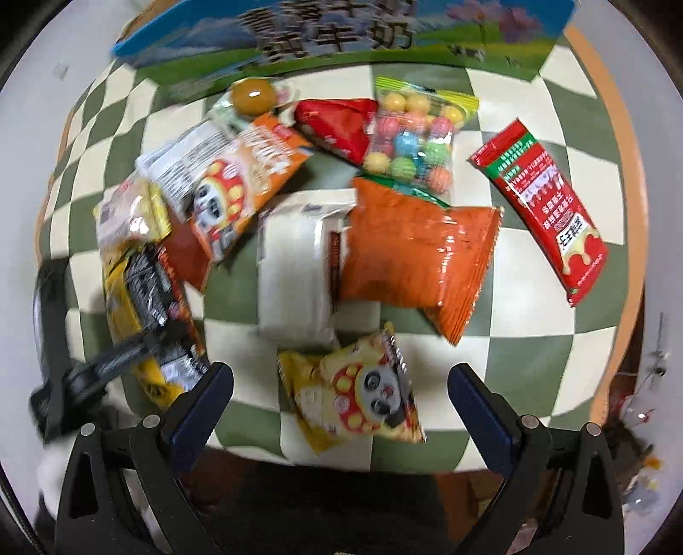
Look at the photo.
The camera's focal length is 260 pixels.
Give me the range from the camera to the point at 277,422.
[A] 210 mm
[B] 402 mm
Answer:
A
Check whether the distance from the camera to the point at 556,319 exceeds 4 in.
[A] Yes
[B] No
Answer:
A
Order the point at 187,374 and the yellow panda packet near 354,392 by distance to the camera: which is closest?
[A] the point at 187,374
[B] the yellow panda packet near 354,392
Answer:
B
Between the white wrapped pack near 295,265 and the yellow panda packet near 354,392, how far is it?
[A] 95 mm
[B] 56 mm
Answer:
A
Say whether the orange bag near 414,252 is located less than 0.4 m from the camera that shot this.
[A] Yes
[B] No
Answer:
A
